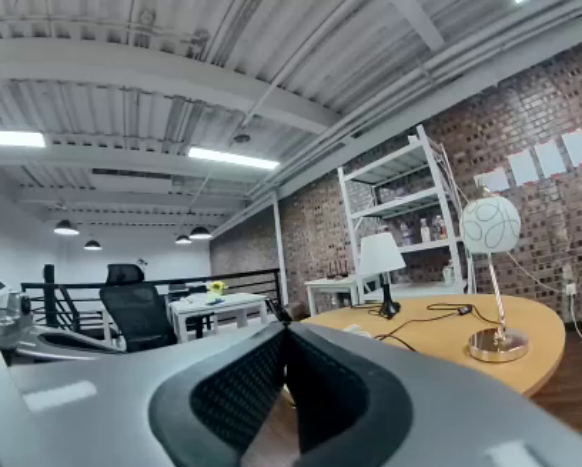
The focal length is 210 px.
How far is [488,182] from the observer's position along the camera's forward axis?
143.5cm

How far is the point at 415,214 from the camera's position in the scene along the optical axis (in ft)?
6.514

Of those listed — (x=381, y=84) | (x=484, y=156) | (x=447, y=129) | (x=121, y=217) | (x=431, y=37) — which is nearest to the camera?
(x=431, y=37)

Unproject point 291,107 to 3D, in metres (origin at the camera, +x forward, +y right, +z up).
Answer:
(1.967, 0.005, 1.273)

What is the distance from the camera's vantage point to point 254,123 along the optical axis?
7.867ft

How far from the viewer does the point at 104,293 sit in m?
1.097

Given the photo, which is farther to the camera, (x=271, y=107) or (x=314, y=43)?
(x=271, y=107)

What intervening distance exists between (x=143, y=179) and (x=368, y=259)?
3.510m

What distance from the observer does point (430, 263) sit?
1.901 m

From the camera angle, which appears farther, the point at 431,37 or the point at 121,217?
the point at 121,217

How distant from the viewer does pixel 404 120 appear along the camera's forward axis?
1.994 metres

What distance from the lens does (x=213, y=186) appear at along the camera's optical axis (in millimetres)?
3837

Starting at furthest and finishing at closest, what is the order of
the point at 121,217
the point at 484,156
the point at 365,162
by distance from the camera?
the point at 121,217 → the point at 365,162 → the point at 484,156

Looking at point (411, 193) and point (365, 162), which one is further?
point (365, 162)

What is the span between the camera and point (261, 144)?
289.2 cm

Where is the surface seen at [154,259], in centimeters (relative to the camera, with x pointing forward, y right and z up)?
(422.5, -296.0, -59.0)

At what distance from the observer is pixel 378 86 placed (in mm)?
1977

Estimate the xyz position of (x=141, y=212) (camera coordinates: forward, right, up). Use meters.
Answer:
(4.188, -3.303, 0.435)

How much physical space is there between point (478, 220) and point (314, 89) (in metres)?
2.264

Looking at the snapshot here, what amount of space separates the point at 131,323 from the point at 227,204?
3567 millimetres

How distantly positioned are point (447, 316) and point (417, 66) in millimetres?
2175

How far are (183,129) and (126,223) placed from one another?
3.008m

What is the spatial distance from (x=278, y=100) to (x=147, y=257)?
4184mm
